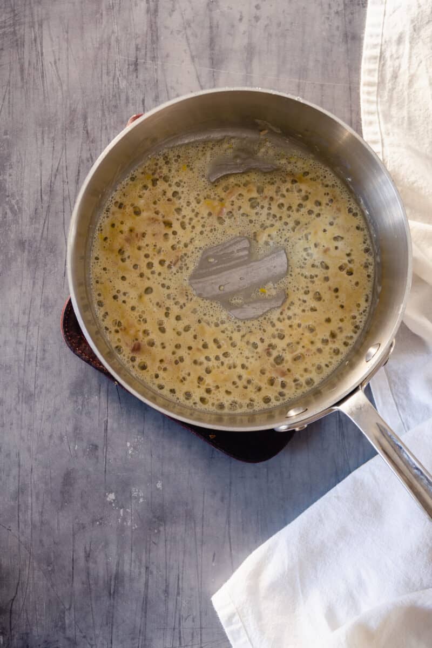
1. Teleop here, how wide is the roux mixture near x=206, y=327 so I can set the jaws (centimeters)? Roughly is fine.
17 cm
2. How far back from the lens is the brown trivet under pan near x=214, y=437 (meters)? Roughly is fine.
0.58 m
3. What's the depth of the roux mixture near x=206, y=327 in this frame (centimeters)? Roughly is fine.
57 cm
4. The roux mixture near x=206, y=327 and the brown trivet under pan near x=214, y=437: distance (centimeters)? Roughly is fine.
7 cm
